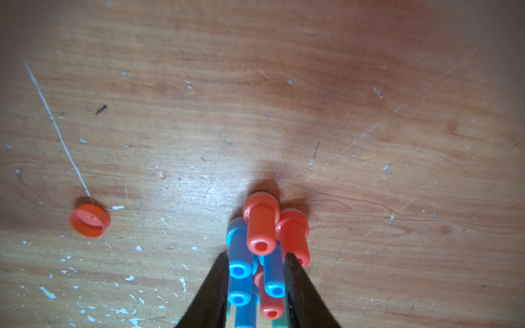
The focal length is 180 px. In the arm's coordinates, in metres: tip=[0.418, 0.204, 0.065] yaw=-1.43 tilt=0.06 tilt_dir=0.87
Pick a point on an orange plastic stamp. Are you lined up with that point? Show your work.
Orange plastic stamp: pixel (261, 212)
Where the gripper would land: (259, 243)
Offset right in the image ≈ 0.000 m
Offset up in the image ≈ 0.008 m
Image right, in the arm's axes = (cos(yaw), sin(yaw)) = (cos(-1.43), sin(-1.43)) = (0.140, -0.990)
Image up, in the arm's axes = (-sin(yaw), cos(yaw)) = (0.990, 0.140)
Move = offset right × image right + offset up × image up = 0.000 × (0.140, -0.990) + 0.008 × (0.990, 0.140) = (0.008, 0.001) m
Target = tip + move = (0.418, 0.204) + (0.008, 0.001) = (0.426, 0.205) m
Distance to move = √(0.008² + 0.001²) = 0.008 m
Lined up (within 0.02 m)? 0.008 < 0.02, so yes
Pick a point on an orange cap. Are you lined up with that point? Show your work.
Orange cap: pixel (90, 221)
Where the gripper would land: (259, 243)
Offset right in the image ≈ -0.138 m
Offset up in the image ≈ -0.020 m (measured in the arm's xy plane; from this camera angle, the point appears above the landing spot)
Image right, in the arm's axes = (cos(yaw), sin(yaw)) = (cos(-1.43), sin(-1.43)) = (0.140, -0.990)
Image up, in the arm's axes = (-sin(yaw), cos(yaw)) = (0.990, 0.140)
Move = offset right × image right + offset up × image up = -0.138 × (0.140, -0.990) + (-0.020) × (0.990, 0.140) = (-0.039, 0.134) m
Target = tip + move = (0.418, 0.204) + (-0.039, 0.134) = (0.379, 0.338) m
Distance to move = √((-0.039)² + 0.134²) = 0.140 m
Lined up (within 0.02 m)? 0.140 ≥ 0.02, so no
